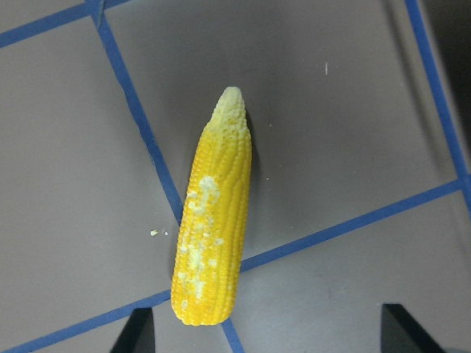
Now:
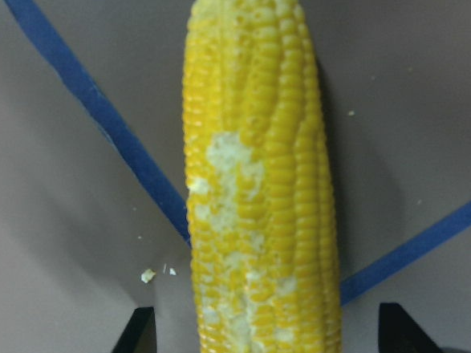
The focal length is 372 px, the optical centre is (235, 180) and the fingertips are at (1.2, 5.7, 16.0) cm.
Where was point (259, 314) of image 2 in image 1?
[204, 251]
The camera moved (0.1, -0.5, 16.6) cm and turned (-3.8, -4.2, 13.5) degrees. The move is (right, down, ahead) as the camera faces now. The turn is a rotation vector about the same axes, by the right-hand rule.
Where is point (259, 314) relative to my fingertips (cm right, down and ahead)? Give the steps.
In image 1: (204, 251)
Lens distortion: small
With the camera's turn undone = (204, 251) rotated by (3.8, 4.2, -13.5) degrees = (246, 228)
Parallax in y = 228 - 314 = -86 px
Pixels from centre = 228 - 180 = 48 px
Depth = (focal length · move down - pixels from centre · move ahead) / parallax = (372 · (-0.5) - 48 · 16.6) / (-86) = (-186 - 796.8) / (-86) = -982.8 / (-86) = 11.4 cm
Right of the camera = (x - centre x) · depth / focal length = (259 - 235) · 11.4 / 372 = 0.7 cm
Down from the camera = (y - centre y) · depth / focal length = (314 - 180) · 11.4 / 372 = 4.1 cm
Offset = (right, down, depth) - fingertips = (0.7, 4.1, 11.4) - (1.2, 5.7, 16.0) = (-0.5, -1.6, -4.6) cm
If I closed now, would that point be between the fingertips? no
